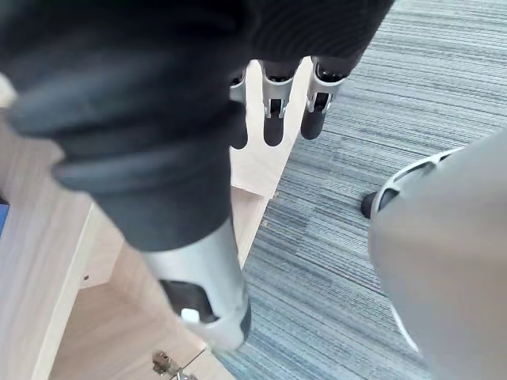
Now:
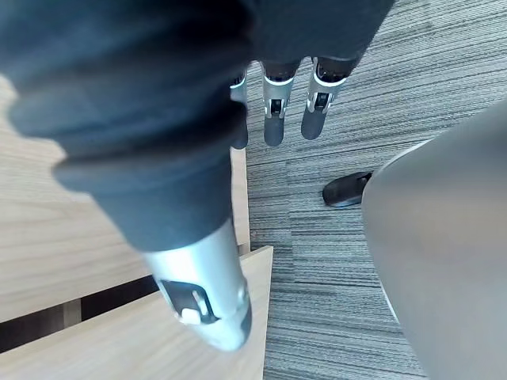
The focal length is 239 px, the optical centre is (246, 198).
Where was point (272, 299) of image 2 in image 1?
[266, 261]
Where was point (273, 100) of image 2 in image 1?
on the gripper
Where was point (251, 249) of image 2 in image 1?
[267, 209]
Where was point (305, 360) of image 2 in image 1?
[273, 328]
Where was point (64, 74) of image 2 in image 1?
on the gripper
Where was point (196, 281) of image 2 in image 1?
on the gripper
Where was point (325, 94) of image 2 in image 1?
on the gripper
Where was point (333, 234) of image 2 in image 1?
[355, 226]
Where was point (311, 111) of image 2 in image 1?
on the gripper
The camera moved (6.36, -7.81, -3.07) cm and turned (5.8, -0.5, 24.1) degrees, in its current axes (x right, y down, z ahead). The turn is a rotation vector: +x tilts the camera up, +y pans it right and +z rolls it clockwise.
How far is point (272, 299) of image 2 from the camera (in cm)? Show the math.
In image 1: (266, 261)
Lens distortion: small
Corrected for the turn = (266, 261) rotated by (-5.8, 0.5, -24.1) degrees = (299, 272)
Shift in x = 299 - 272 = 27 px
Pixels from centre = 299 - 246 = 53 px
Depth = (focal length * move right - pixels from centre * move ahead) / shift = (239 * 6.36 - 53 * (-3.07)) / 27 = (1520.04 - (-162.71)) / 27 = 1682.75 / 27 = 62.3 cm
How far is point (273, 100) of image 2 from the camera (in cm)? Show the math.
In image 1: it moves with the camera, so can't triangulate
Estimated depth ≈ 16.3 cm
